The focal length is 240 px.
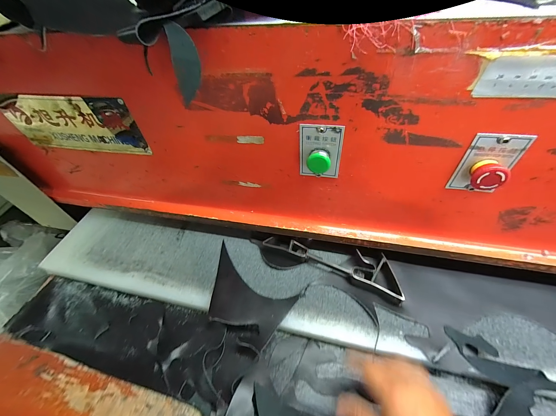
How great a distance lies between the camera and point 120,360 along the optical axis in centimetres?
42.7

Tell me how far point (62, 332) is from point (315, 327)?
1.600 feet

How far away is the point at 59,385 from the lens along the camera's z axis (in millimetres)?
399

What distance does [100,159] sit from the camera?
19.39 inches

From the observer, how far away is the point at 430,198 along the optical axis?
1.230 feet

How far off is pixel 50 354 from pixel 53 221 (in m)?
0.539

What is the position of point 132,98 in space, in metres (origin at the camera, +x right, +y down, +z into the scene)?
(-0.217, -0.164, 0.360)

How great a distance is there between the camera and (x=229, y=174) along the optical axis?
17.27 inches

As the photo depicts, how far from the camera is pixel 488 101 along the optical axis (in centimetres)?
26.0

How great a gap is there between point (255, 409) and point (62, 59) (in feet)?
1.899

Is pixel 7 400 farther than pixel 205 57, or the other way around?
pixel 7 400

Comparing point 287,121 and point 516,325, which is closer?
point 287,121

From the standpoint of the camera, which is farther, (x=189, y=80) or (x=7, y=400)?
(x=7, y=400)

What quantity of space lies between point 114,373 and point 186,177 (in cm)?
36.0

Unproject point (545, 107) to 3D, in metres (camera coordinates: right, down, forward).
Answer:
(0.279, -0.106, 0.252)

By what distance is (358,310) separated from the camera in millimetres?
433

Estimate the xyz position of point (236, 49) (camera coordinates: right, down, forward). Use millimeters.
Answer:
(-48, -180, 274)

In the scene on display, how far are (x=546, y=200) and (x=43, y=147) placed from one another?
864mm

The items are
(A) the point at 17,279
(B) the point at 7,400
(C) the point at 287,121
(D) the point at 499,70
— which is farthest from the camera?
(A) the point at 17,279

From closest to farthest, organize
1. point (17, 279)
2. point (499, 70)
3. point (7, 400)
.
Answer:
point (499, 70) → point (7, 400) → point (17, 279)

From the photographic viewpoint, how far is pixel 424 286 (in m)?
0.462

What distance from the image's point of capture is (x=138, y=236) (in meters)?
0.573

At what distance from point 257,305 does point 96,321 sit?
328 mm
